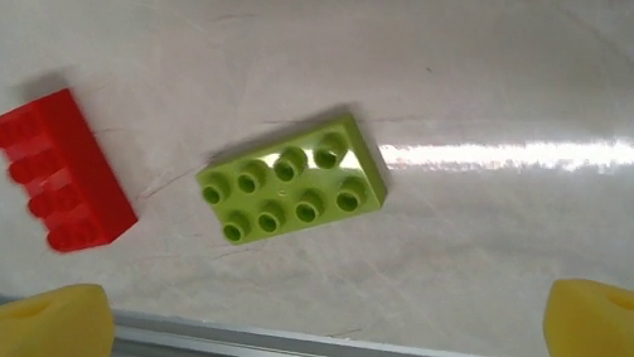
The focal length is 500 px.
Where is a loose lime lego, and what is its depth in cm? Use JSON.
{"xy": [293, 178], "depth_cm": 16.2}
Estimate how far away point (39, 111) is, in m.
0.19
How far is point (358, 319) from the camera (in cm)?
19.3
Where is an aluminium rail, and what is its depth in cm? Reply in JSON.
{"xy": [299, 353], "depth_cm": 22.9}
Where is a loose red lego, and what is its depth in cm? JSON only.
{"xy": [58, 172], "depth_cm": 19.4}
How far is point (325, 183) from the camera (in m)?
0.16
